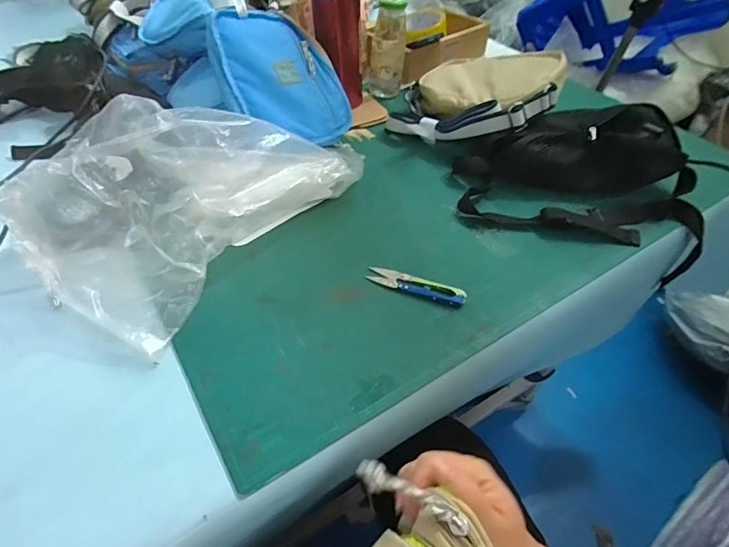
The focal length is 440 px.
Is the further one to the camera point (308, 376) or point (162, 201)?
point (162, 201)

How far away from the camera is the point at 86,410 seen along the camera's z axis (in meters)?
0.426

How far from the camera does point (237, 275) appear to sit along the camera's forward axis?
0.540 meters

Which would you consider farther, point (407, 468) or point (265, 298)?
point (265, 298)

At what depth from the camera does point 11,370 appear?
17.28 inches

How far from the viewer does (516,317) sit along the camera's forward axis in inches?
19.94

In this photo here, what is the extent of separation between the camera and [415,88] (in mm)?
793

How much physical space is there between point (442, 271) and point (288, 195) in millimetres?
212

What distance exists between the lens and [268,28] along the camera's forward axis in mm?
647

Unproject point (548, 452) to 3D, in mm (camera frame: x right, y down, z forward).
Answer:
(472, 461, 1156)

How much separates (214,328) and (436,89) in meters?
0.561

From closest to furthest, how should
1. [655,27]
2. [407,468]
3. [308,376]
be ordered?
1. [407,468]
2. [308,376]
3. [655,27]

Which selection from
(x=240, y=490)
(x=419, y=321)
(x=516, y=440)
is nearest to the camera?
(x=240, y=490)

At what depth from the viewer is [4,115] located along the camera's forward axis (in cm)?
76.9

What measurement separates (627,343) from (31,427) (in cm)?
136.9

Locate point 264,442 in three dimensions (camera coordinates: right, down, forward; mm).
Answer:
(-94, 156, 402)

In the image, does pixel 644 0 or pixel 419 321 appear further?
pixel 644 0

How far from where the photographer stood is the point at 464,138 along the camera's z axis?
70.8cm

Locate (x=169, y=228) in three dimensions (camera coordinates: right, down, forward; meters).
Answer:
(-0.221, -0.050, 0.486)

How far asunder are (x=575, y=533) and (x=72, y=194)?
1.205 metres

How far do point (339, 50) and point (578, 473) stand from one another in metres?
1.112

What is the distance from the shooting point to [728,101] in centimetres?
132.7

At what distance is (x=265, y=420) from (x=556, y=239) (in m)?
0.434
